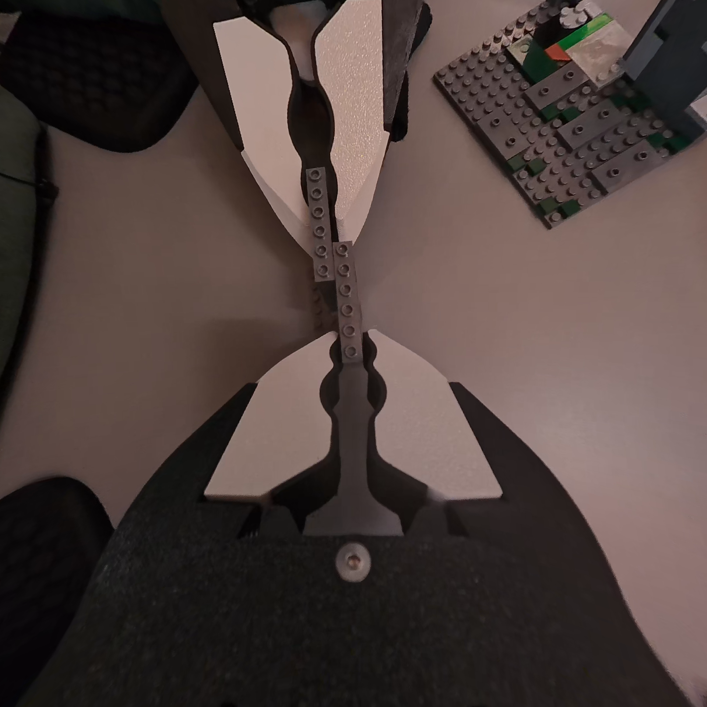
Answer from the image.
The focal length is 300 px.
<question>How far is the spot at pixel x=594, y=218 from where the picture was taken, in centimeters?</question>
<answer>17.1 centimeters</answer>
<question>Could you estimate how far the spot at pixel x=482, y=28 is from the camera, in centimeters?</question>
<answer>19.6 centimeters</answer>
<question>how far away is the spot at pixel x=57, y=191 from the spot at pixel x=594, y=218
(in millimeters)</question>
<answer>386 millimeters</answer>
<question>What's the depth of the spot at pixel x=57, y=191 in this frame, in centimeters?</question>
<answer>23.8 centimeters</answer>
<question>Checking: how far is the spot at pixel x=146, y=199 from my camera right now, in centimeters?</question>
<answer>22.4 centimeters</answer>
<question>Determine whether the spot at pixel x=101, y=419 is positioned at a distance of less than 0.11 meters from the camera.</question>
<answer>Nope</answer>
